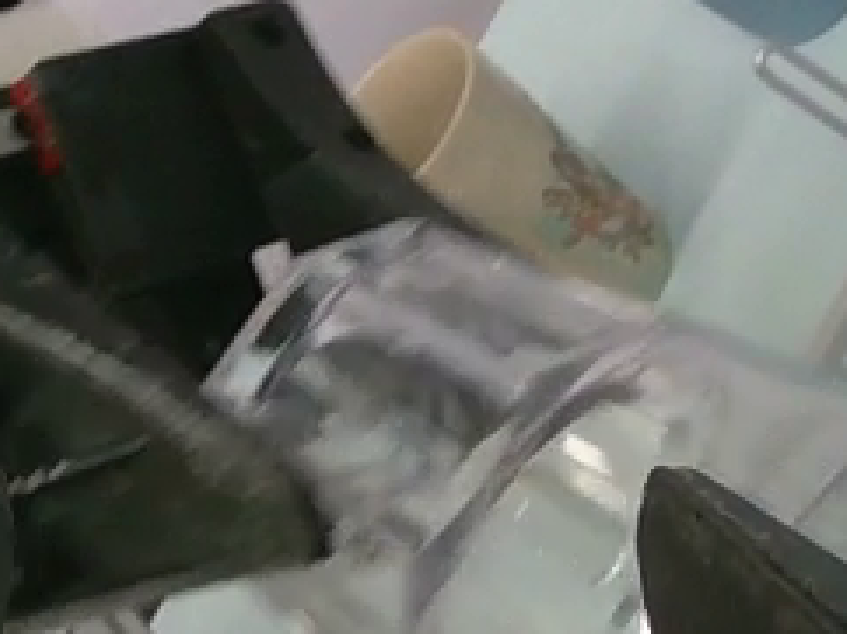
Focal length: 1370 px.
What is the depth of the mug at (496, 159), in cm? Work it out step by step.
Physical span ≈ 14.8 cm
Edges: (387, 57), (642, 296)
Span in pixels = sqrt((642 - 387)^2 + (296 - 57)^2) = 349 px
Depth = focal length * physical span / span in pixels = 1370 * 14.8 / 349 = 58.1 cm
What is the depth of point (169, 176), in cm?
28.3
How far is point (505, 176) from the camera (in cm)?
53.4
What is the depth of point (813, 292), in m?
0.528
